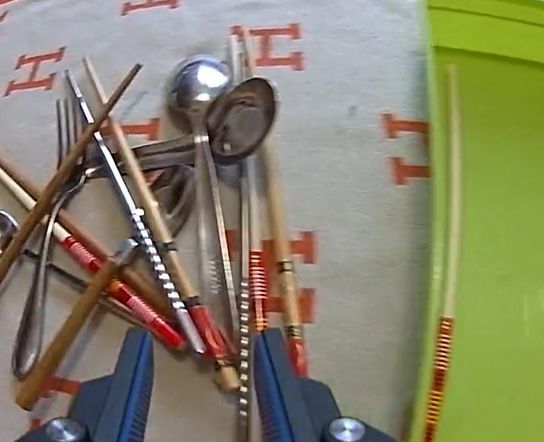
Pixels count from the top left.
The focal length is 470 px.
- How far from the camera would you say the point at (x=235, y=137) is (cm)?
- Roughly 23.0 centimetres.
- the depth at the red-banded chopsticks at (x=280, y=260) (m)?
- 0.216 metres, roughly.
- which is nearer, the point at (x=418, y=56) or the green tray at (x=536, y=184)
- The green tray at (x=536, y=184) is nearer the lens.
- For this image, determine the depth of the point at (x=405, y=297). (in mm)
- 207 millimetres.
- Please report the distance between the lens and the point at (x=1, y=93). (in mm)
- Close to 300 millimetres.
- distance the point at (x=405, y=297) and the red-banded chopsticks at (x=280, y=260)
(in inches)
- My estimate is 2.4 inches.
